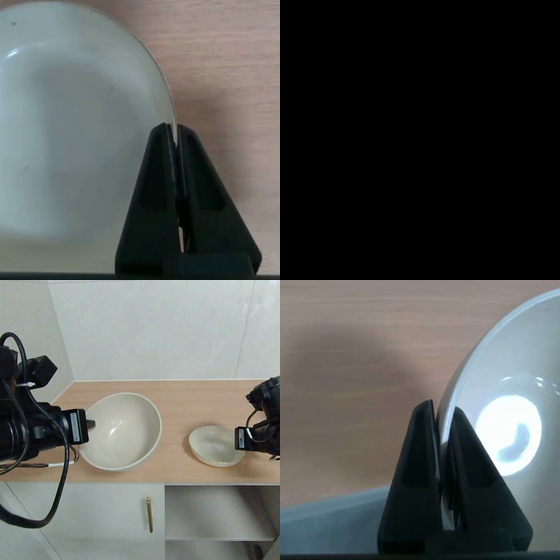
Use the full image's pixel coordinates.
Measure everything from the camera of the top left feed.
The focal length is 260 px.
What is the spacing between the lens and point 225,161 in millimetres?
125

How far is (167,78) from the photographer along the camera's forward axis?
0.443ft

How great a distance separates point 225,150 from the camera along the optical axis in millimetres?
126

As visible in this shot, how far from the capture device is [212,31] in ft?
0.440

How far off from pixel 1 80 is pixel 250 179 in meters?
0.151

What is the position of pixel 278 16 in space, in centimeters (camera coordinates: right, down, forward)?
(7.3, -6.5, 13.0)

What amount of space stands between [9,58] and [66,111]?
0.147ft

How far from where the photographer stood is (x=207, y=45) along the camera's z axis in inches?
5.26

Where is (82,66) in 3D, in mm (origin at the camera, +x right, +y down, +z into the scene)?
(-33, -43, 151)

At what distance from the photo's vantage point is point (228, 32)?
13.3 centimetres

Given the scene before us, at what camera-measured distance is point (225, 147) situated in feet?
0.413

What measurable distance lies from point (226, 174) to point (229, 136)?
0.063 feet

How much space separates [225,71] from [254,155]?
45mm

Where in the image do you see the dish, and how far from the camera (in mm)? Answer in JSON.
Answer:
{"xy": [39, 133], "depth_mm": 158}

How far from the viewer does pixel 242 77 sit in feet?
0.422
